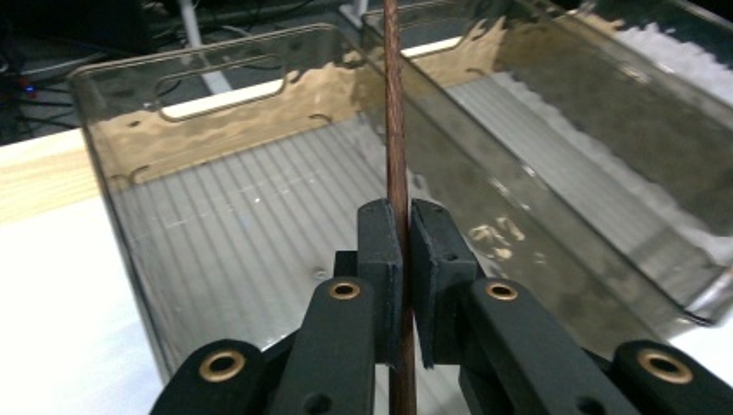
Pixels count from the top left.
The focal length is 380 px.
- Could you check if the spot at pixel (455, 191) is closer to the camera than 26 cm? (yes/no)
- yes
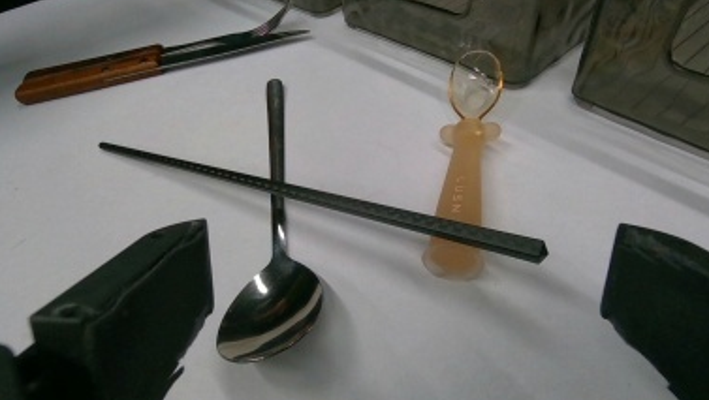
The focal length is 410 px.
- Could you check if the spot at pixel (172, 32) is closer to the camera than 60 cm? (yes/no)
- yes
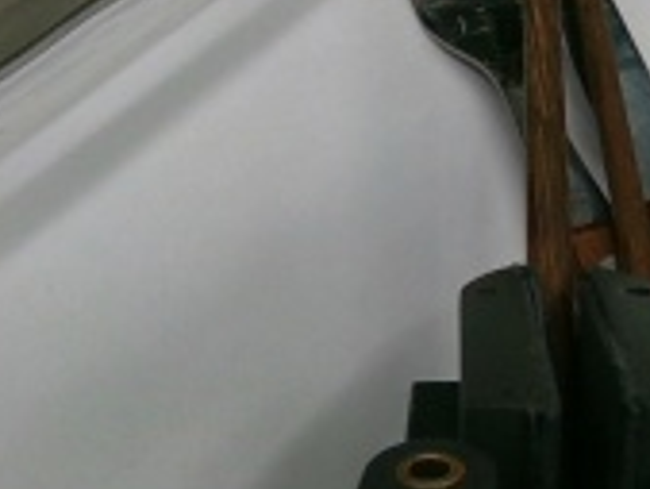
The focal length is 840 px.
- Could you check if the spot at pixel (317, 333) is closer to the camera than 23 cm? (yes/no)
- yes
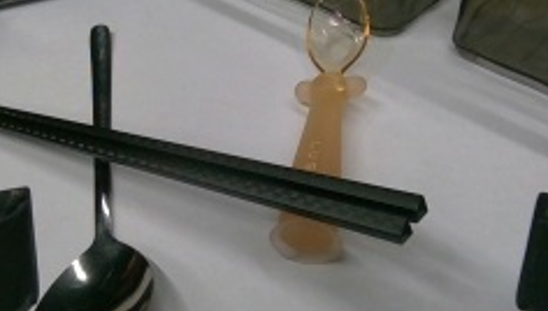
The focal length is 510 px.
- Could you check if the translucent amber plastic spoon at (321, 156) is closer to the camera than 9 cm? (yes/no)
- no
